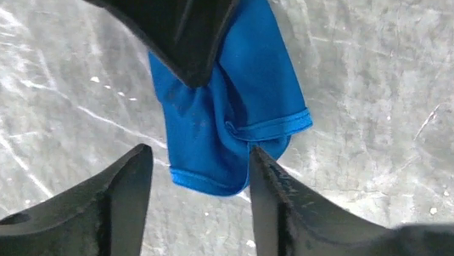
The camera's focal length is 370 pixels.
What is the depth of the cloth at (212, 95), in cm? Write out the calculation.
Actual size ≈ 7.4 cm
Endpoints: (164, 113), (292, 67)
Size in the image = √((292 - 164)² + (113 - 67)²) = 136 px
Depth = focal length × actual size / size in the image = 370 × 7.4 / 136 = 20.1 cm
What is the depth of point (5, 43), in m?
0.259
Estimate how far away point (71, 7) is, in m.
0.234
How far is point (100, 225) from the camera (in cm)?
8.3
